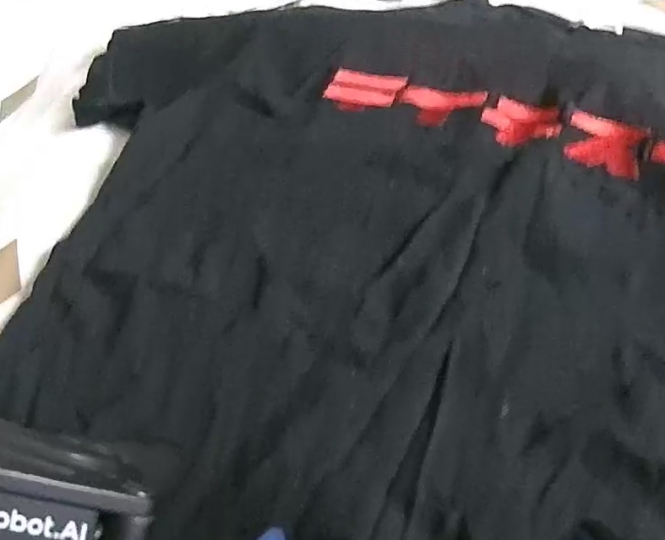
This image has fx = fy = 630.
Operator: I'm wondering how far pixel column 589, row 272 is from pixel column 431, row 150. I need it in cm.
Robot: approximately 10.2 centimeters
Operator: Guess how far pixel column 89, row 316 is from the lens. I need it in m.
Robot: approximately 0.302 meters
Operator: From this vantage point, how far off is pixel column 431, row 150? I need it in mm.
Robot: approximately 307 millimeters
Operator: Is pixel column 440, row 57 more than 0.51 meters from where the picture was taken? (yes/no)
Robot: no
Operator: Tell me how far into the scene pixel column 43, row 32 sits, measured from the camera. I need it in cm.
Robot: approximately 56.1 centimeters
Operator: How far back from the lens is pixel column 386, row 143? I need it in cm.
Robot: approximately 31.7 centimeters
